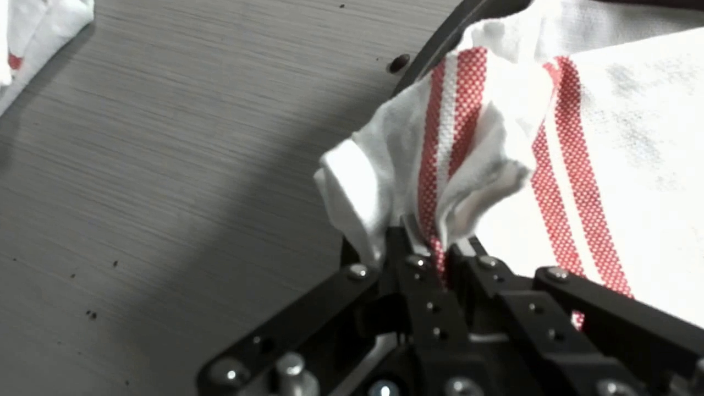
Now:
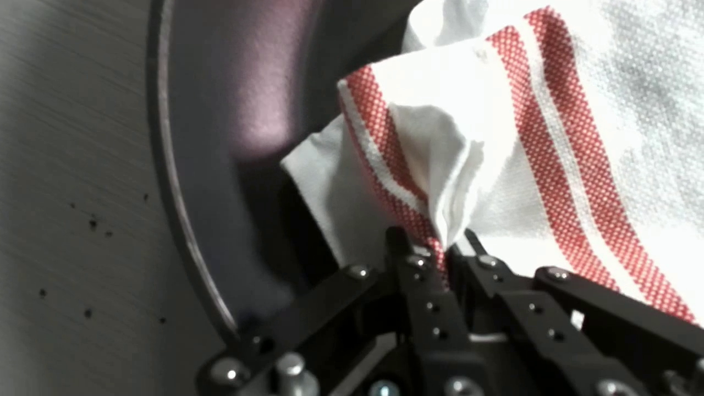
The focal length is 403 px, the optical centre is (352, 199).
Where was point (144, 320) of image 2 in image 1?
out of view
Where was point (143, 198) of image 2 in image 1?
hidden
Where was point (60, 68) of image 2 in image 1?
[236, 274]
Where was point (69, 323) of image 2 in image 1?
out of view
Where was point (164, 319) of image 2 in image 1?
out of view
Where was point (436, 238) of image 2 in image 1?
moved
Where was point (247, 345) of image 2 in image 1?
on the gripper
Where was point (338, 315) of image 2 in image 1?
on the gripper
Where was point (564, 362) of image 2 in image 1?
on the gripper
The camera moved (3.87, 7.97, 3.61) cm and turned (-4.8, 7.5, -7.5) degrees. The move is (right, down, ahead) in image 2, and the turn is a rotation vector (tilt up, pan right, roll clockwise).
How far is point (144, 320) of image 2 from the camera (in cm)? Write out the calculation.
In image 1: out of view, so can't triangulate
Depth ≈ 20.8 cm
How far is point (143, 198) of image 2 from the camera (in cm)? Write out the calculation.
In image 1: hidden, so can't triangulate
Depth ≈ 20.2 cm
